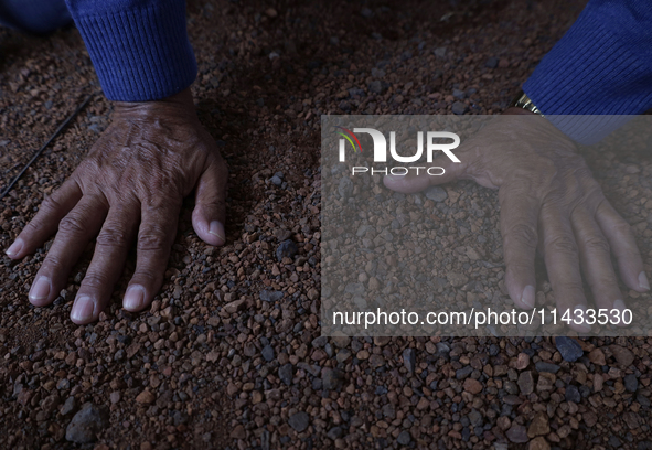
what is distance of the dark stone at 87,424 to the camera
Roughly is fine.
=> 41 cm
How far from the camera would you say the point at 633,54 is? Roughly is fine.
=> 48 cm
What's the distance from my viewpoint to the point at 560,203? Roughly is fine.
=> 50 cm
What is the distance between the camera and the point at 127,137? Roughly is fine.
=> 55 cm
